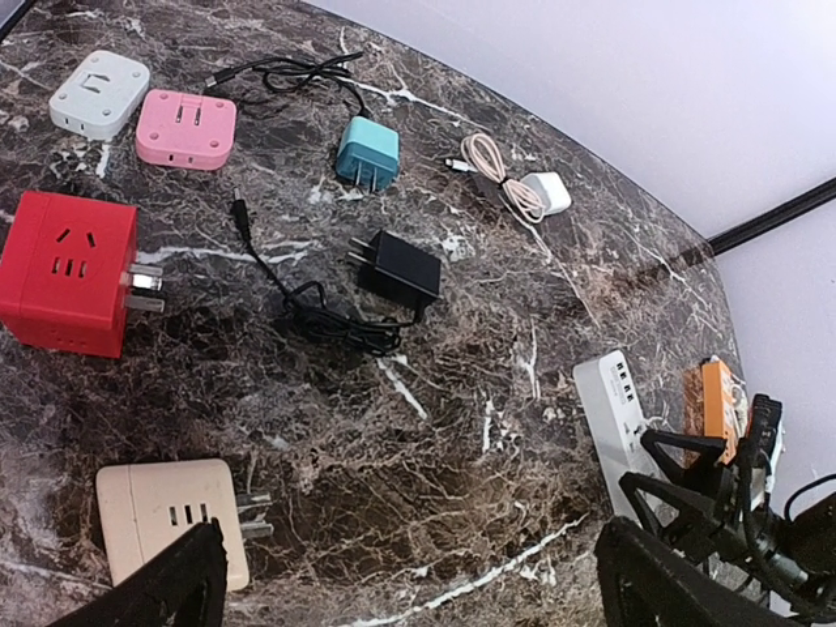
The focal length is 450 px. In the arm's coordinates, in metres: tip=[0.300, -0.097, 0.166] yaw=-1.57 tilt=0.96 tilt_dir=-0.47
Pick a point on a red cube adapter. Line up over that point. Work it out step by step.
Red cube adapter: at (65, 268)
Where the gripper would land: (256, 516)
Offset right in the picture ≈ -0.109 m
Offset up in the picture ≈ 0.092 m
Picture right, in the arm's axes = (cos(yaw), sin(yaw)) = (cos(-1.57), sin(-1.57)) = (0.001, -1.000)
Picture up, in the arm's axes = (-sin(yaw), cos(yaw)) = (1.000, 0.001)
Move = offset right * picture right + offset up * picture up = -0.109 * (0.001, -1.000) + 0.092 * (1.000, 0.001) = (0.092, 0.109) m
Goal = tip + move = (0.300, -0.097) + (0.092, 0.109) = (0.392, 0.012) m
Distance to move = sqrt(0.092^2 + 0.109^2) = 0.143 m
Lined up to begin with (within 0.02 m)? 0.143 >= 0.02, so no
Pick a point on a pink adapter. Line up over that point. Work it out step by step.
Pink adapter: at (187, 127)
Where the gripper would land: (256, 516)
Offset right in the picture ≈ -0.080 m
Offset up in the picture ≈ 0.222 m
Picture right, in the arm's axes = (cos(yaw), sin(yaw)) = (cos(-1.57), sin(-1.57)) = (0.001, -1.000)
Picture up, in the arm's axes = (-sin(yaw), cos(yaw)) = (1.000, 0.001)
Move = offset right * picture right + offset up * picture up = -0.080 * (0.001, -1.000) + 0.222 * (1.000, 0.001) = (0.222, 0.080) m
Goal = tip + move = (0.300, -0.097) + (0.222, 0.080) = (0.522, -0.017) m
Distance to move = sqrt(0.222^2 + 0.080^2) = 0.236 m
Lined up to begin with (within 0.02 m)? 0.236 >= 0.02, so no
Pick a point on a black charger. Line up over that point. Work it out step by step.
Black charger: at (399, 268)
Where the gripper would land: (256, 516)
Offset right in the picture ≈ 0.070 m
Offset up in the picture ≈ 0.152 m
Picture right, in the arm's axes = (cos(yaw), sin(yaw)) = (cos(-1.57), sin(-1.57)) = (0.001, -1.000)
Picture up, in the arm's axes = (-sin(yaw), cos(yaw)) = (1.000, 0.001)
Move = offset right * picture right + offset up * picture up = 0.070 * (0.001, -1.000) + 0.152 * (1.000, 0.001) = (0.152, -0.070) m
Goal = tip + move = (0.300, -0.097) + (0.152, -0.070) = (0.452, -0.167) m
Distance to move = sqrt(0.152^2 + (-0.070)^2) = 0.167 m
Lined up to begin with (within 0.02 m)? 0.167 >= 0.02, so no
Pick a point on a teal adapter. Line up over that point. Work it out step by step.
Teal adapter: at (366, 150)
Where the gripper would land: (256, 516)
Offset right in the picture ≈ 0.043 m
Offset up in the picture ≈ 0.240 m
Picture right, in the arm's axes = (cos(yaw), sin(yaw)) = (cos(-1.57), sin(-1.57)) = (0.001, -1.000)
Picture up, in the arm's axes = (-sin(yaw), cos(yaw)) = (1.000, 0.001)
Move = offset right * picture right + offset up * picture up = 0.043 * (0.001, -1.000) + 0.240 * (1.000, 0.001) = (0.240, -0.043) m
Goal = tip + move = (0.300, -0.097) + (0.240, -0.043) = (0.540, -0.140) m
Distance to move = sqrt(0.240^2 + (-0.043)^2) = 0.244 m
Lined up to begin with (within 0.02 m)? 0.244 >= 0.02, so no
